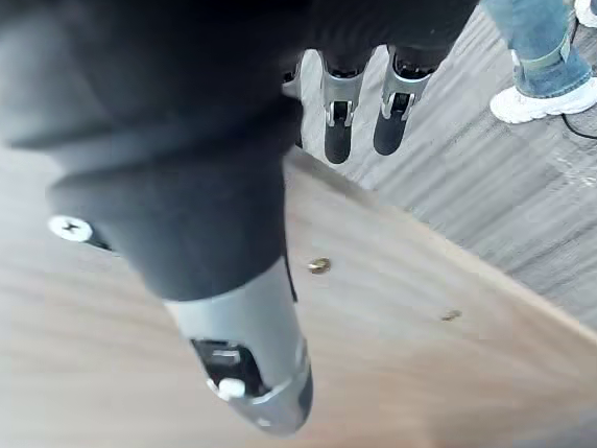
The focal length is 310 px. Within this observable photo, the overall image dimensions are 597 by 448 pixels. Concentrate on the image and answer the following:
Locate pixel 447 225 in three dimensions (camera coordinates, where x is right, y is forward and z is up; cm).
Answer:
(44.0, 93.8, -0.3)

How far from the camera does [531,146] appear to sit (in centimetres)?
81.4

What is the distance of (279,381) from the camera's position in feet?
0.240

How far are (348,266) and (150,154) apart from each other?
0.115 m

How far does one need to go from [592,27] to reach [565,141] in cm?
30.9

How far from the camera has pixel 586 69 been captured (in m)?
0.764

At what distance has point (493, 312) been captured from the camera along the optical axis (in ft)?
0.677

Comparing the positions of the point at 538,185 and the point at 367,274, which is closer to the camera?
the point at 367,274

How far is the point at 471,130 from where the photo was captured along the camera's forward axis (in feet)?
3.231

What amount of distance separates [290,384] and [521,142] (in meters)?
1.001

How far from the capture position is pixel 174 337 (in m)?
0.148

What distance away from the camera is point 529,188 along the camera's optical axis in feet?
2.572

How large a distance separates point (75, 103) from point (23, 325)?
4.72 inches

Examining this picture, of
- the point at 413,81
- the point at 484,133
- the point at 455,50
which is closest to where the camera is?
the point at 413,81

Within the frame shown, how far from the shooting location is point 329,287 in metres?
0.150

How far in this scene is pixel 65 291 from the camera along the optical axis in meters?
0.113

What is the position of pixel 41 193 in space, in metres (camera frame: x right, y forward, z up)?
(-0.078, 0.097, 0.009)

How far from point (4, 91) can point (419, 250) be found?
5.72 inches

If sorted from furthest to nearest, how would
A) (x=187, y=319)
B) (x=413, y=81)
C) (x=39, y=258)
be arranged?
(x=413, y=81) > (x=39, y=258) > (x=187, y=319)

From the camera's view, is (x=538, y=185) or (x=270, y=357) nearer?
(x=270, y=357)

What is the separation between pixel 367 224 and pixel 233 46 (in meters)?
0.105

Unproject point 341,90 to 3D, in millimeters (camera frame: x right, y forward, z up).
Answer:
(21, 155, 64)

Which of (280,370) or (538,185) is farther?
(538,185)
